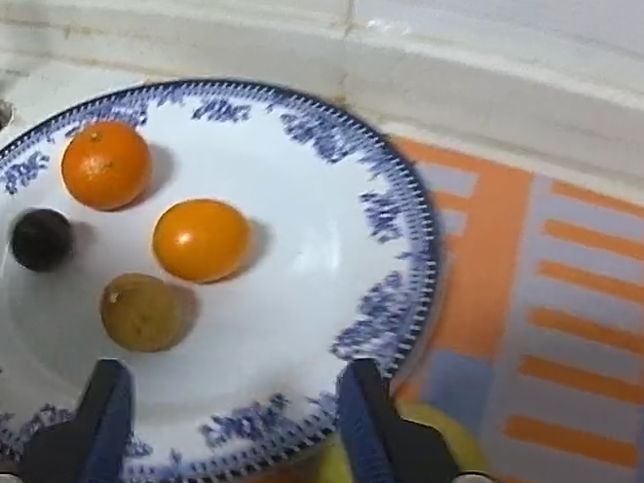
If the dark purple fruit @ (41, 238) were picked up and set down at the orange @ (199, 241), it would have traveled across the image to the right.
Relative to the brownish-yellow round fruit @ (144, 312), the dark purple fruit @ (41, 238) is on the left in the image.
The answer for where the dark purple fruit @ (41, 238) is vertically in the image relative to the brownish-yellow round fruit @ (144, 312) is up.
